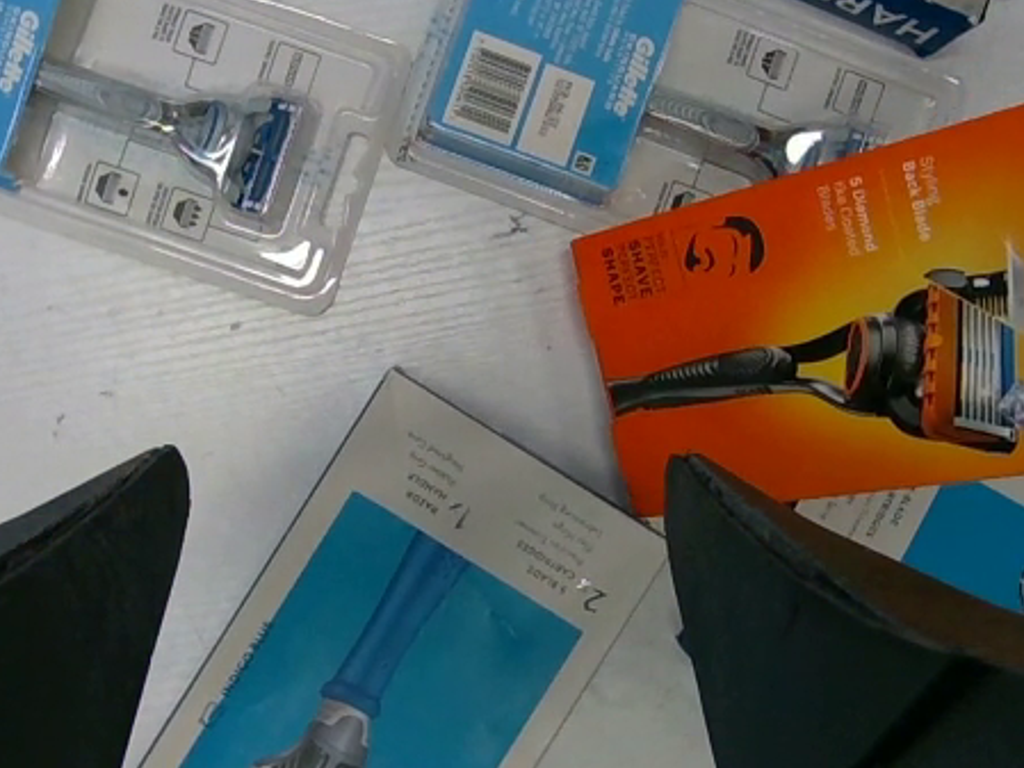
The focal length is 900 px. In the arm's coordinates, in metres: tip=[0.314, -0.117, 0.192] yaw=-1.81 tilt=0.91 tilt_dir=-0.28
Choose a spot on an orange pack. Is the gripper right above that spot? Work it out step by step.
Orange pack: at (956, 306)
Spot straight below the gripper: (424, 427)
Gap right in the picture: about 0.141 m
Gap up in the picture: about 0.035 m
Picture right, in the arm's axes = (cos(yaw), sin(yaw)) = (cos(-1.81), sin(-1.81)) = (-0.237, -0.972)
Picture up, in the arm's axes = (-sin(yaw), cos(yaw)) = (0.972, -0.237)
Move = gap right * picture right + gap up * picture up = 0.141 * (-0.237, -0.972) + 0.035 * (0.972, -0.237) = (0.001, -0.145) m
Target = tip + move = (0.314, -0.117) + (0.001, -0.145) = (0.315, -0.262) m
Distance to move = sqrt(0.001^2 + (-0.145)^2) = 0.145 m
Lined up (within 0.02 m)? 0.145 >= 0.02, so no
